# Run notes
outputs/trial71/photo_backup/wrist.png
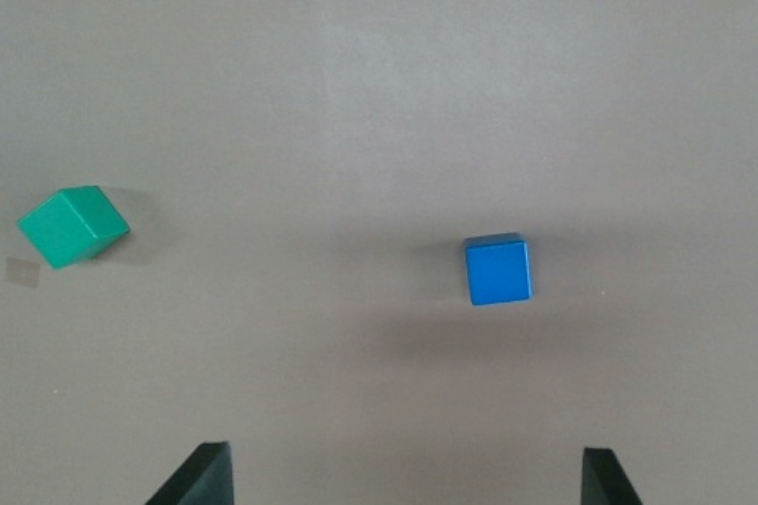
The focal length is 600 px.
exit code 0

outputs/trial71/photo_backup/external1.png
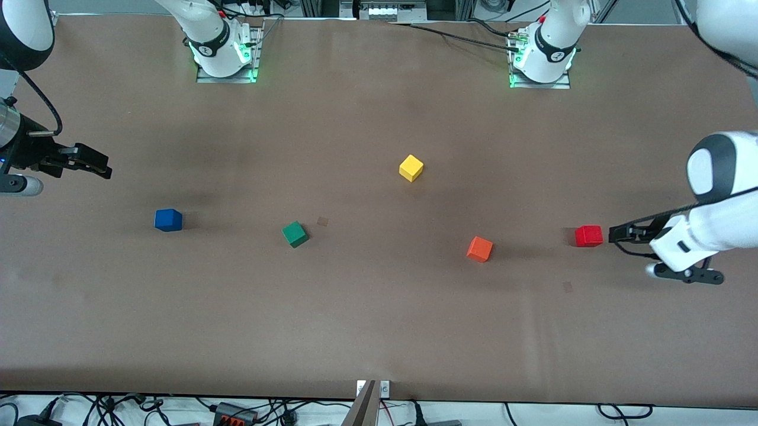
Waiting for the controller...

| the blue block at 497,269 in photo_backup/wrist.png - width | 0.051 m |
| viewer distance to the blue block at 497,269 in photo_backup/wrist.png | 0.483 m |
